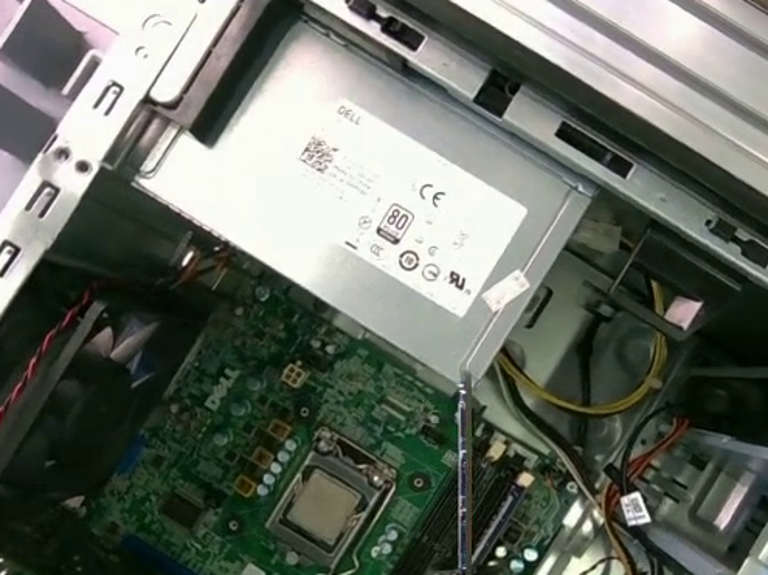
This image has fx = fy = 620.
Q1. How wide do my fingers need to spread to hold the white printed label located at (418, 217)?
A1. 1.7 inches

